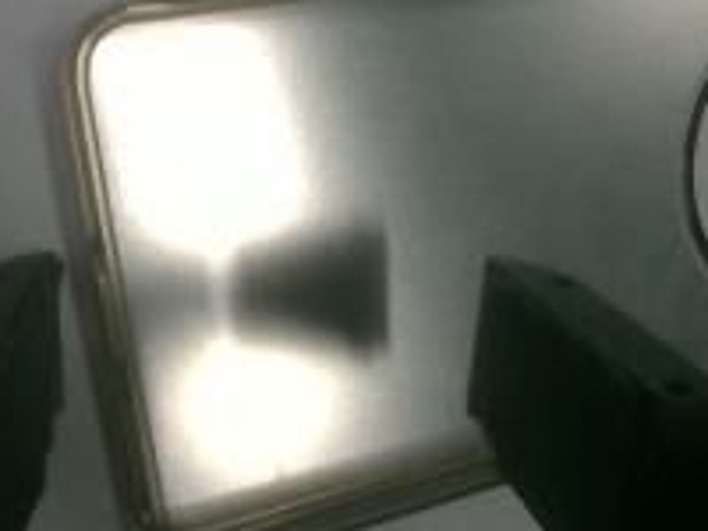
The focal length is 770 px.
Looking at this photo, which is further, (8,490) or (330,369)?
(330,369)

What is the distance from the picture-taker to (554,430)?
84mm

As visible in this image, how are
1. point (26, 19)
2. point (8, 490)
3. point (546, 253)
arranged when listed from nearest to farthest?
point (8, 490)
point (26, 19)
point (546, 253)

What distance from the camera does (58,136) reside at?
0.326 feet

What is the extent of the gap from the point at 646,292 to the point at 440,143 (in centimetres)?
5.0

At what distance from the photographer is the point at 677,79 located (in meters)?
0.146

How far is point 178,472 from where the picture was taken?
114 millimetres

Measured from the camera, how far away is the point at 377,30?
0.118 metres

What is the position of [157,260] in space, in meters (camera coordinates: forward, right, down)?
(0.107, -0.028, -0.001)

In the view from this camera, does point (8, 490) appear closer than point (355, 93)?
Yes

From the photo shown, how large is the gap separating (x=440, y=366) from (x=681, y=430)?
62mm

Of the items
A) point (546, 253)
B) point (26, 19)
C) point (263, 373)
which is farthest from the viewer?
point (546, 253)

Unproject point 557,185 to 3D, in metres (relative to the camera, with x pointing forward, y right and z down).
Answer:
(0.138, 0.033, -0.013)

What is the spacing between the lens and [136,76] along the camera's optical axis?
102 mm

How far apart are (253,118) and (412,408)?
54 millimetres

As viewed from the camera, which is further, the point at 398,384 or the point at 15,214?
the point at 398,384

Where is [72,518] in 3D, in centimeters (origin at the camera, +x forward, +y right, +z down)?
(10.8, -4.1, 3.7)

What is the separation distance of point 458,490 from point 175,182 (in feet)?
0.229

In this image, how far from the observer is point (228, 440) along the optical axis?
11.6cm

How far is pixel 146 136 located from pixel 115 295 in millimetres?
23

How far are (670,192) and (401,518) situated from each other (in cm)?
7.4

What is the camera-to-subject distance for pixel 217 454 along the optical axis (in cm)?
11.6

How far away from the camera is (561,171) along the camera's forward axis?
0.452ft
